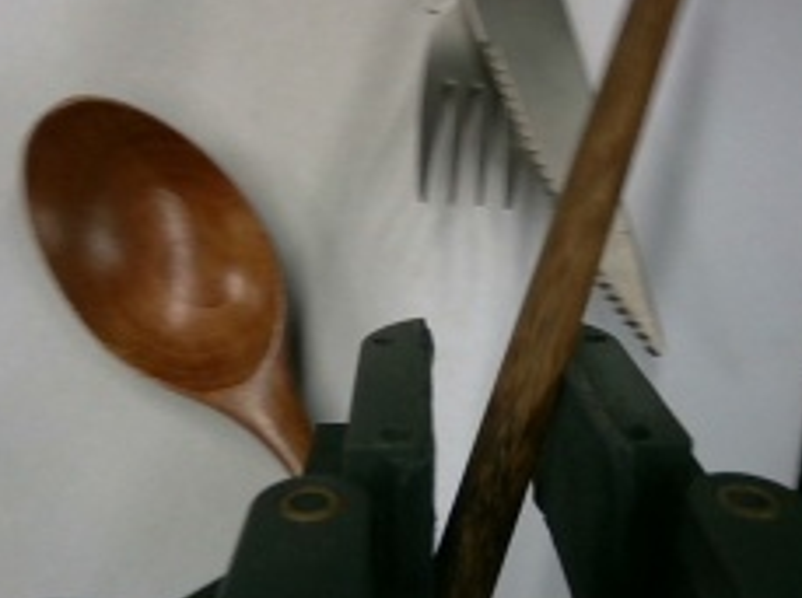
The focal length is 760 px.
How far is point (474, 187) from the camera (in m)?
0.167
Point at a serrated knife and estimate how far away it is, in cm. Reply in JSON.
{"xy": [516, 5], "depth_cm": 15.7}
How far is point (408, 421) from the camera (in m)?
0.081
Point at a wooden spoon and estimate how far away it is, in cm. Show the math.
Location: (155, 243)
Endpoints: (35, 129), (297, 391)
Size in the image = √((297 - 35)² + (391 - 129)²) = 371 px
Physical size ≈ 7.2 cm
Distance = focal length × physical size / size in the image = 760 × 7.2 / 371 = 14.7 cm
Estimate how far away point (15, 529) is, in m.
0.158
